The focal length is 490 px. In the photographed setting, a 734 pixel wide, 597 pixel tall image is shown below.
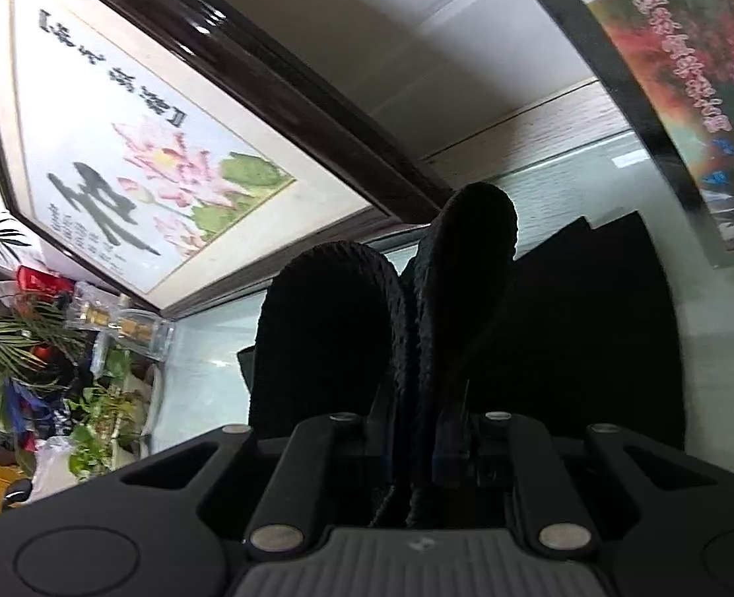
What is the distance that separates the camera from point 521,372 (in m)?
0.245

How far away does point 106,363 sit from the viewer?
0.994 metres

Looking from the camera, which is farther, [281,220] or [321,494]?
[281,220]

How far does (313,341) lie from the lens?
0.589ft

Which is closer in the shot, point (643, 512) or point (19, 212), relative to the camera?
point (643, 512)

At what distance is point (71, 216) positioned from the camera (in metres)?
0.674

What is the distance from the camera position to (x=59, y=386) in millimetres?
1139

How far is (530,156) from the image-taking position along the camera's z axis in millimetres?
298

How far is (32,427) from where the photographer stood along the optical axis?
45.79 inches

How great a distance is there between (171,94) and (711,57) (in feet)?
1.056

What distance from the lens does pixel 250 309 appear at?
25.44 inches

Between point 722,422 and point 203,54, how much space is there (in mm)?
313

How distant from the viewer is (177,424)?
810 millimetres

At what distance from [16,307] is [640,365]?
4.981 ft

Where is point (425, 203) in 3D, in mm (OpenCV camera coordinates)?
(36, -59, 302)

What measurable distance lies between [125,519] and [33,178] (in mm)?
738

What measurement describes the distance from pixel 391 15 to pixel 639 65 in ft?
0.641

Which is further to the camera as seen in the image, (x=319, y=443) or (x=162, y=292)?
(x=162, y=292)

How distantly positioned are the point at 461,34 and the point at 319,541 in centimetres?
28.9

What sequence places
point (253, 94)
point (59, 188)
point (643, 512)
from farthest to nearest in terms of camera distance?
1. point (59, 188)
2. point (253, 94)
3. point (643, 512)

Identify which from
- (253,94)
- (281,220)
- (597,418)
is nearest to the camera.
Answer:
(597,418)

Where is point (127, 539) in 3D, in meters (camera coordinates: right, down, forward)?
(-0.034, 0.033, 0.057)

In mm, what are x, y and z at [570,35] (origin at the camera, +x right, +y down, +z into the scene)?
(56, -74, 117)
